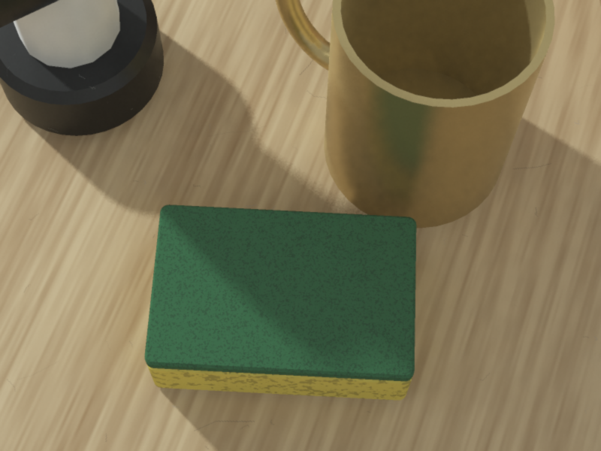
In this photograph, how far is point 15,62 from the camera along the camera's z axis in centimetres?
47.0

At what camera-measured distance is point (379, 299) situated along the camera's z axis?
43.2cm

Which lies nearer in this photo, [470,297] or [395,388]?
[395,388]

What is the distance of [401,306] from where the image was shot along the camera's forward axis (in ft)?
1.413

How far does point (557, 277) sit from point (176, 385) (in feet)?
0.527

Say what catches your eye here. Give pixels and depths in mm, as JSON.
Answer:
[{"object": "sponge", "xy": [283, 302], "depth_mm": 431}]

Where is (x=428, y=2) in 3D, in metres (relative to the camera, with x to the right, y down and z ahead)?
(0.051, -0.089, 0.459)

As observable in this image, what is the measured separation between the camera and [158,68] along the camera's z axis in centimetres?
49.4

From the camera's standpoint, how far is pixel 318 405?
0.451 meters

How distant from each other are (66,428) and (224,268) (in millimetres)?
89

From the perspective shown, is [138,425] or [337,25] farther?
[138,425]

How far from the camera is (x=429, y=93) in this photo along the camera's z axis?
0.501 metres

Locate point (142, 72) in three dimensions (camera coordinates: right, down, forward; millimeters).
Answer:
(-65, -63, 476)

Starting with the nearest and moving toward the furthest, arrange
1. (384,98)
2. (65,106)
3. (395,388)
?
1. (384,98)
2. (395,388)
3. (65,106)

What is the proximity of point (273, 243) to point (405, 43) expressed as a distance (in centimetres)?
11.0

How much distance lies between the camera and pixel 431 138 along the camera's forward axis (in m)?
0.407

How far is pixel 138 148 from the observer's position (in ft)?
1.621

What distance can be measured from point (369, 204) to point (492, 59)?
7.7 cm
